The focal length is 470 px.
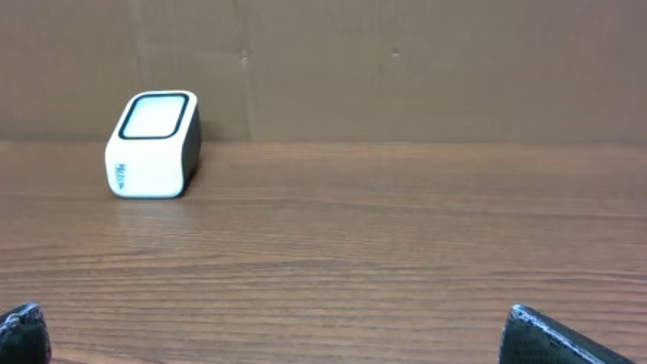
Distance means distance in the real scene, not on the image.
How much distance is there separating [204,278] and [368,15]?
0.374 meters

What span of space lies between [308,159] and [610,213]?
32.4 centimetres

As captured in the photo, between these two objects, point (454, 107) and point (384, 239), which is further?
point (454, 107)

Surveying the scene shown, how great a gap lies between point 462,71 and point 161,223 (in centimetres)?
40.6

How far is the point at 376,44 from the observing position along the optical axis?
1.941 feet

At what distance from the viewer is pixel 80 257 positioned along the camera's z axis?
42.5cm

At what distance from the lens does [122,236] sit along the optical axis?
0.457 metres

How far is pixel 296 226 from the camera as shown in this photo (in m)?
0.469

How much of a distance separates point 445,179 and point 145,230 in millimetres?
334

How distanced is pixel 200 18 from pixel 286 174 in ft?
0.782

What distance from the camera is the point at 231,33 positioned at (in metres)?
0.599

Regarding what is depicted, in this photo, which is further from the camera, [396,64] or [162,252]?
[396,64]

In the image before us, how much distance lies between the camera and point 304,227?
46.6cm

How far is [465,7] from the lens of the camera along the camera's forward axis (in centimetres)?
56.4

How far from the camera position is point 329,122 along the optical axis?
64.4cm

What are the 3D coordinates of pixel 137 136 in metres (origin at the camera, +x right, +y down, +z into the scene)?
(-0.212, -0.052, 0.514)

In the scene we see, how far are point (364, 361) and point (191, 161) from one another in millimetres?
333

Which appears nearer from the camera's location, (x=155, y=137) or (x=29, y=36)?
(x=155, y=137)

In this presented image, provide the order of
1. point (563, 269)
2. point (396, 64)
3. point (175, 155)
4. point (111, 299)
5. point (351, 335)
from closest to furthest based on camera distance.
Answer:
1. point (351, 335)
2. point (111, 299)
3. point (563, 269)
4. point (175, 155)
5. point (396, 64)

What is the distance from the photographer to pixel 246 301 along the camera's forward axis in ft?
1.230

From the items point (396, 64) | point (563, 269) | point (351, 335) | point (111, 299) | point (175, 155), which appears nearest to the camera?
point (351, 335)

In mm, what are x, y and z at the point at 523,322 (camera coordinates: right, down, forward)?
(37, 26, 93)

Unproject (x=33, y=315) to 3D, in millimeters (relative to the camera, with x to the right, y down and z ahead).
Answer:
(-56, 26, 87)
